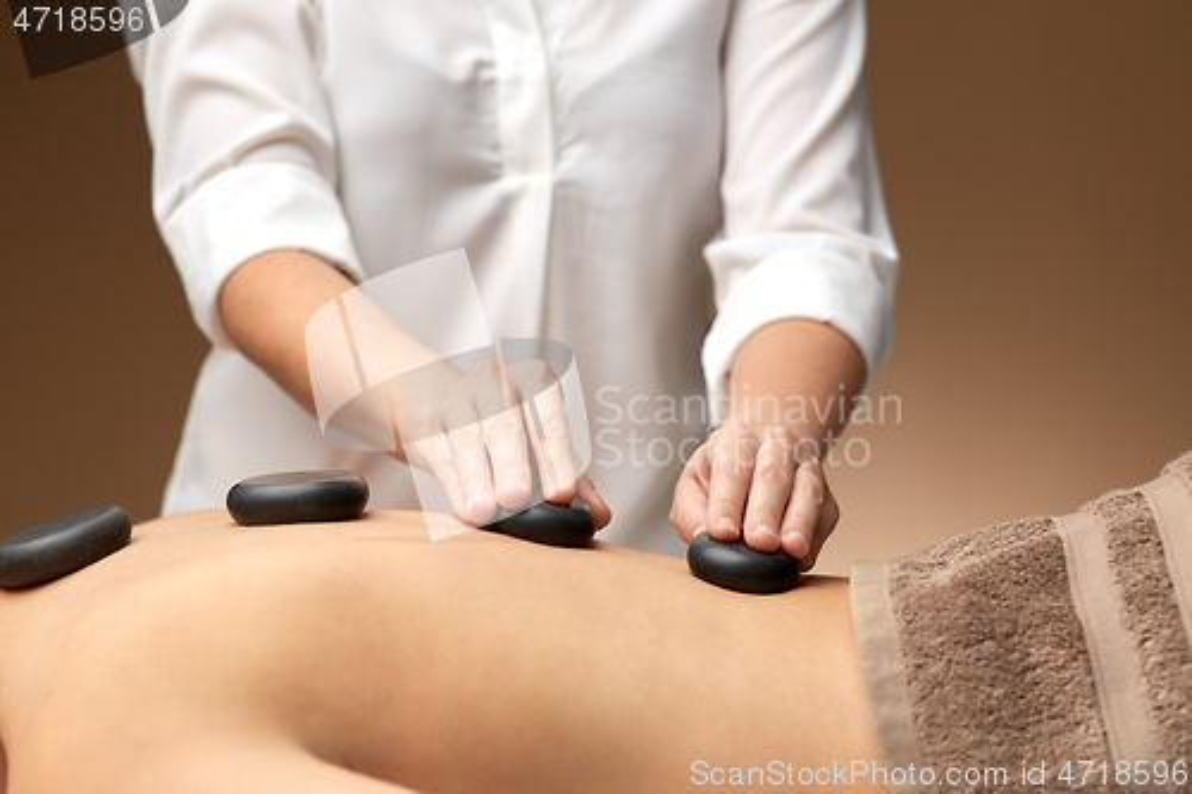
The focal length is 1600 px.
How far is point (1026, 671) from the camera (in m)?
0.764
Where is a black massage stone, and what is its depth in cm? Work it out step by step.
Location: (299, 499)
Edge pixels: (227, 504), (368, 494)
Apparent size = sqrt((368 - 227)^2 + (504 - 494)^2) = 141 px
True size: about 7.5 cm
Distance from the camera = focal length * true size / apparent size = 1600 * 7.5 / 141 = 85.1 cm
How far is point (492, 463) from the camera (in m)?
0.917
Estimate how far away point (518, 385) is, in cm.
96.2
